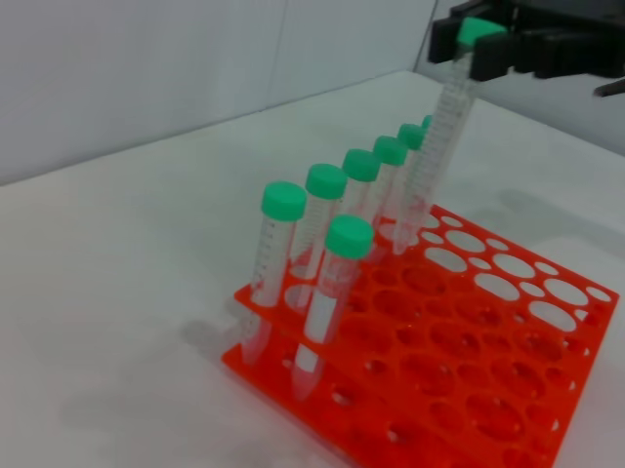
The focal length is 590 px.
how wide would u say the round green screw cap at (350, 233) is
Answer in meters. Roughly is fine. Just the number.
=> 0.02
